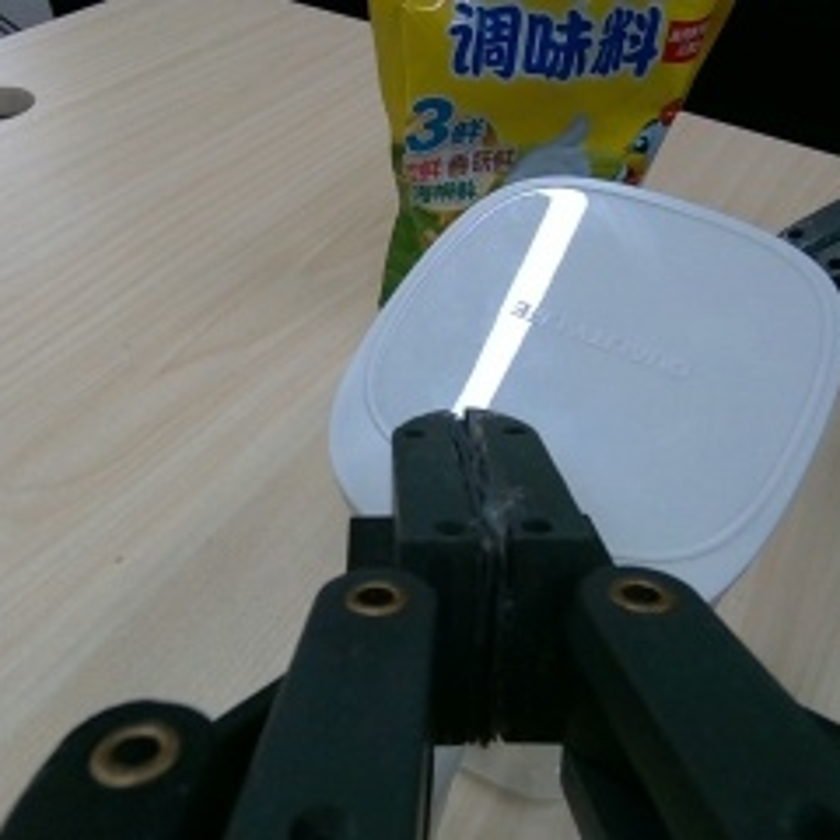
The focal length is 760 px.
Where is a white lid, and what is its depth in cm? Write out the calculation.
Pixel: (603, 313)
Edge pixels: (375, 321), (821, 428)
Apparent span = √((821 - 375)² + (428 - 321)²) = 459 px
Physical span ≈ 8.4 cm
Depth = focal length · physical span / apparent span = 760 · 8.4 / 459 = 13.9 cm
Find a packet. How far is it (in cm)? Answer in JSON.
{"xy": [537, 85], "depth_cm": 24.9}
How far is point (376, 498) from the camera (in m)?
0.129
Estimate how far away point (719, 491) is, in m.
0.112
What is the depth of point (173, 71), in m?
0.499
